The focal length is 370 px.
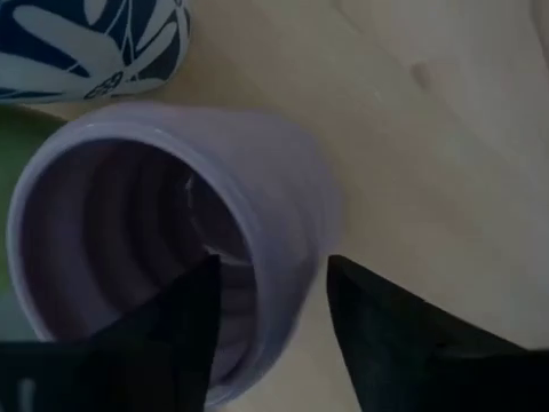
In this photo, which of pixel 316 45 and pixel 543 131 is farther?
pixel 543 131

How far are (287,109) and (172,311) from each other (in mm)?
127

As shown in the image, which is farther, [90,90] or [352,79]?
[352,79]

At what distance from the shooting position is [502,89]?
0.911ft

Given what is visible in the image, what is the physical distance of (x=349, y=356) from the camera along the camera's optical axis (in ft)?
0.302

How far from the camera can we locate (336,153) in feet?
0.568

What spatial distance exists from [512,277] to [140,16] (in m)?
0.183

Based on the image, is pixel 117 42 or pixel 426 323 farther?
pixel 117 42

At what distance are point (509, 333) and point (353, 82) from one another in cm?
13.0

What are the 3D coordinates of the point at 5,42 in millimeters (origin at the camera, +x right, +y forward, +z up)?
(-70, 90, 42)

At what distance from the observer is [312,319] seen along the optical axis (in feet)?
0.627

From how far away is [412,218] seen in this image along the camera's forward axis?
170 millimetres

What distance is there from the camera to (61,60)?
0.110 metres

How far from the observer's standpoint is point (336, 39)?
164 millimetres

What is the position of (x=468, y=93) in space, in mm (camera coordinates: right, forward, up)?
(143, 284, 83)

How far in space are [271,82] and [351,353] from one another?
127 millimetres

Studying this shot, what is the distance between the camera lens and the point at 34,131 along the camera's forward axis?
150 millimetres

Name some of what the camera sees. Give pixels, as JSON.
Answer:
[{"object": "ribbed lilac mug", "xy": [165, 229]}]
